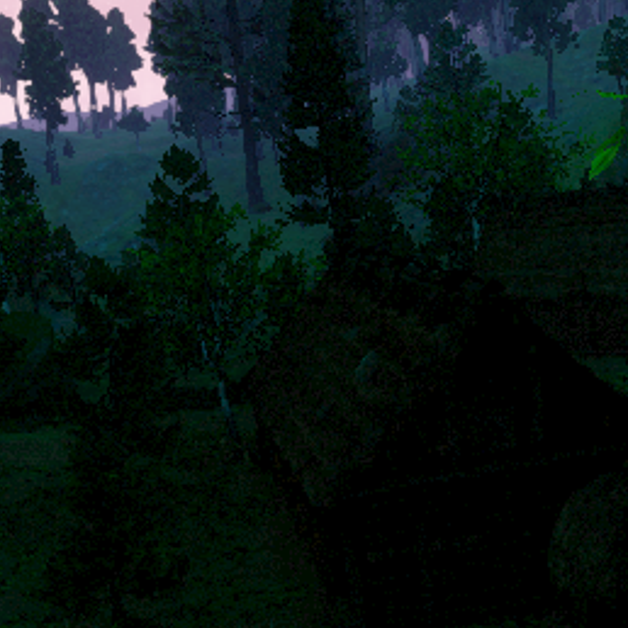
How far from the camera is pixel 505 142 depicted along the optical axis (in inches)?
1919

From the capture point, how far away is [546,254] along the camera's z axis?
4282 cm

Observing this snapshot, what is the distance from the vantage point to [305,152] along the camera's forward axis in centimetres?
5798

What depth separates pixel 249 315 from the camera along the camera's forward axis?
32054mm

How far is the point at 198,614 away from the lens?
20.9 m

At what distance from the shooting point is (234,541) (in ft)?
80.0

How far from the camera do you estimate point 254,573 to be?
73.7 ft

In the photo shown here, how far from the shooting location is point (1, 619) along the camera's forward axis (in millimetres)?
20943
